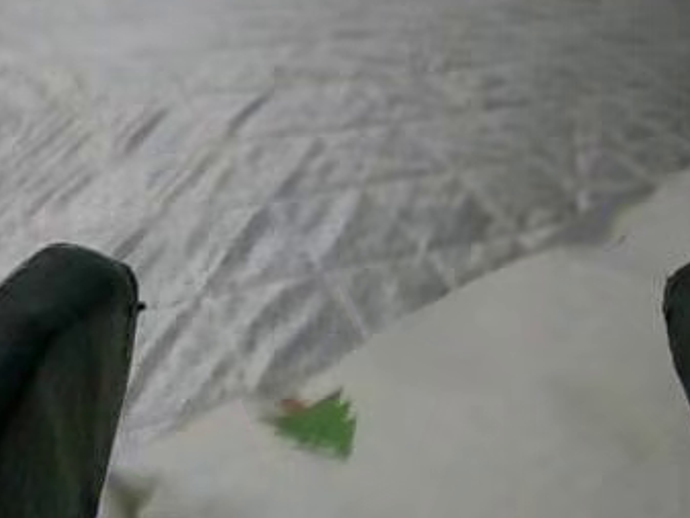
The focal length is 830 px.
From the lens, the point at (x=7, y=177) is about 68.7 cm away.
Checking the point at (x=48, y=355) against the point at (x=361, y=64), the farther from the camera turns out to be the point at (x=361, y=64).
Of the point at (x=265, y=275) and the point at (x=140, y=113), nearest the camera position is the point at (x=265, y=275).
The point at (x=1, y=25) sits 88.6 cm from the camera.
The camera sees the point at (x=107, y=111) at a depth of 78.1 cm.
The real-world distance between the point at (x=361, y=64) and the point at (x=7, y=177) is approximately 40.5 cm.
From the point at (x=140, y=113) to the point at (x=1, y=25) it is 23.2 cm.
